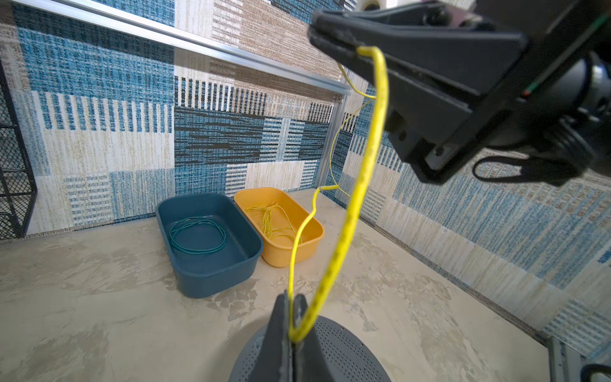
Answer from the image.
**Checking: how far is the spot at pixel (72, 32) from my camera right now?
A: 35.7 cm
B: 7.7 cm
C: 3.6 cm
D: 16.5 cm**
A

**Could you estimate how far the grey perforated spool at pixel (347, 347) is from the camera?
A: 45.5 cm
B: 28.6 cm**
B

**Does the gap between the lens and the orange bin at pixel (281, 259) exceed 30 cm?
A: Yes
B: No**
A

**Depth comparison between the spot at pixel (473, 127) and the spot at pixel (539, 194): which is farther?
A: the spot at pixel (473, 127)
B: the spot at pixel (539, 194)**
B

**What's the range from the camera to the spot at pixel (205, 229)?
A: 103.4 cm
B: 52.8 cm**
B

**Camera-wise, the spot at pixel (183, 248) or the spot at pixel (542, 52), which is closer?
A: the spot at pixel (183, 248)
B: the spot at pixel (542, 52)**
B

